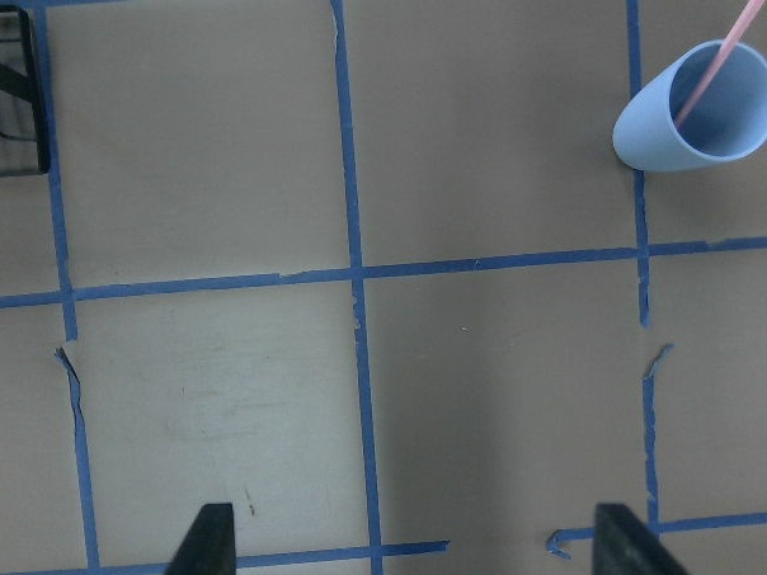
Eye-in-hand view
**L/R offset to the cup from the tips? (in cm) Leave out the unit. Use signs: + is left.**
-24.4

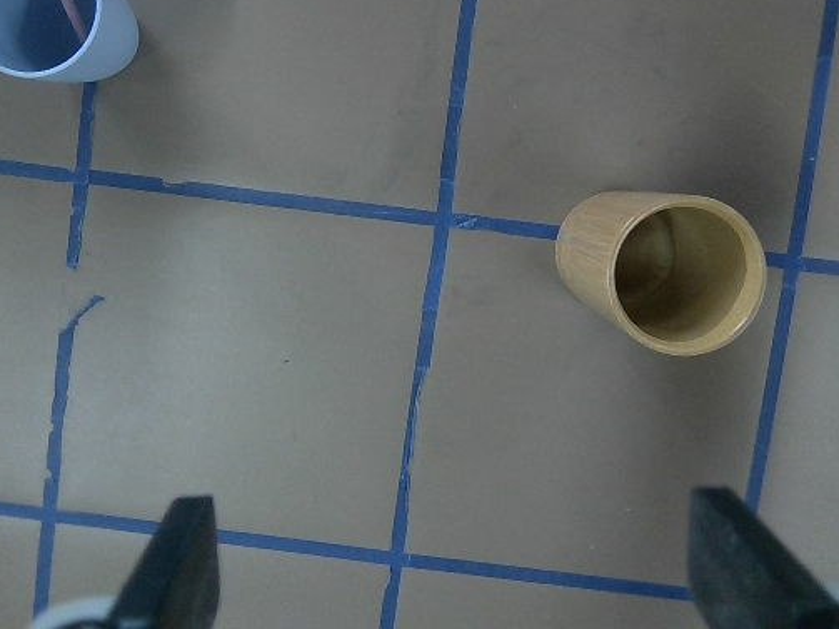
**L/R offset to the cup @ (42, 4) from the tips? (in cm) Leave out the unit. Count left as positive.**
23.0

